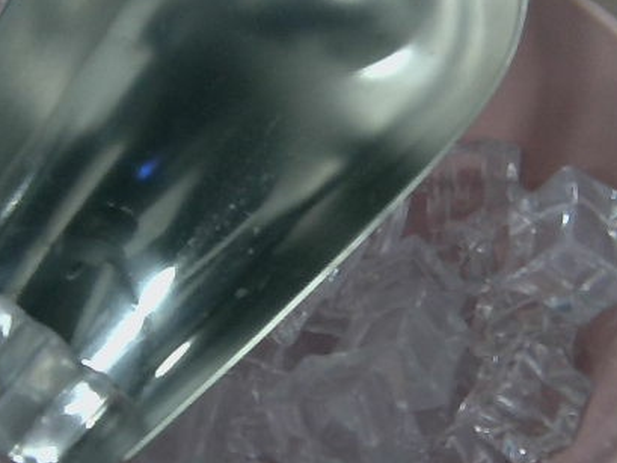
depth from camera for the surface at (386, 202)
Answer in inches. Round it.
6 inches

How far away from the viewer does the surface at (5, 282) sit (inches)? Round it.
6 inches

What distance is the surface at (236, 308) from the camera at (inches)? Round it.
6 inches

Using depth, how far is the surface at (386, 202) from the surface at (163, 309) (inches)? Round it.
2 inches

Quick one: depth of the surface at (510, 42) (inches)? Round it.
6 inches

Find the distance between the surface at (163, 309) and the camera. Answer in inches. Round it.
6 inches

